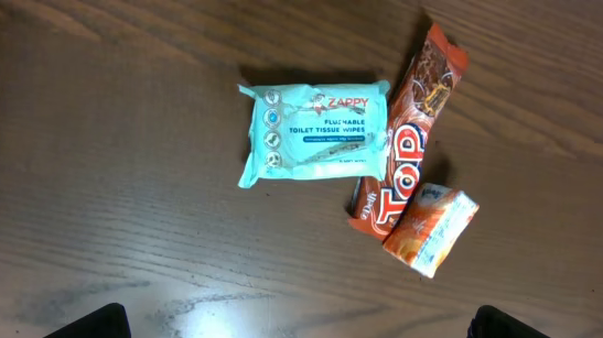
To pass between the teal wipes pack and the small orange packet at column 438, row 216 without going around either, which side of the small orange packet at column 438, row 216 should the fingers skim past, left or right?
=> left
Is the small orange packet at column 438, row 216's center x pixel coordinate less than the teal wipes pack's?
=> no
